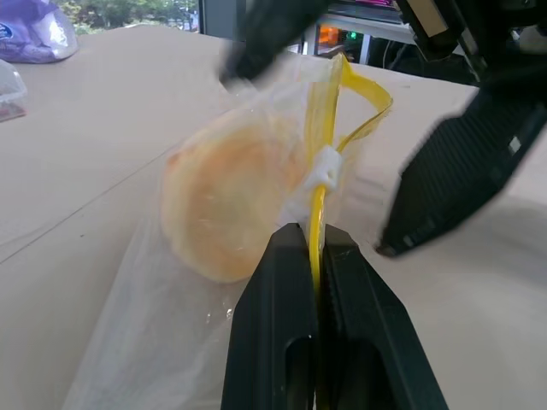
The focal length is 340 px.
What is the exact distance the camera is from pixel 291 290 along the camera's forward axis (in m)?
0.06

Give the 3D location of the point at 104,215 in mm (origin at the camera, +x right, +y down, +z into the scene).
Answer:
(-102, 5, 204)

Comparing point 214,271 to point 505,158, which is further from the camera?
point 214,271

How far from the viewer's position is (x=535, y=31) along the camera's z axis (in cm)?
11.8

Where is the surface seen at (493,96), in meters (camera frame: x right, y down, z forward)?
(0.080, -0.040, 0.120)

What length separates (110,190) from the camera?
22.6cm

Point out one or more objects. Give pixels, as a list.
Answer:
- orange snack (231, 205)
- clear plastic bag (154, 342)

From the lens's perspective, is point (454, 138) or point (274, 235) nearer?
point (274, 235)

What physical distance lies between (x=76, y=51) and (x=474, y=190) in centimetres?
57.3

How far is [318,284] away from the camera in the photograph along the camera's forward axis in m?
0.07

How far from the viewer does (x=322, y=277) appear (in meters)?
0.07

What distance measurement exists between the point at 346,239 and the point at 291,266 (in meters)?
0.02

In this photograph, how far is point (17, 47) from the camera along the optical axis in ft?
1.39

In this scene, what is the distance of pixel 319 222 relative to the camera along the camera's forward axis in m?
0.07

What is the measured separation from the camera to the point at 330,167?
81 millimetres

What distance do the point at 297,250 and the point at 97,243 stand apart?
0.15m

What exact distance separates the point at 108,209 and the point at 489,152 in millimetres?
201

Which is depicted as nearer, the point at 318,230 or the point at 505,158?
the point at 318,230
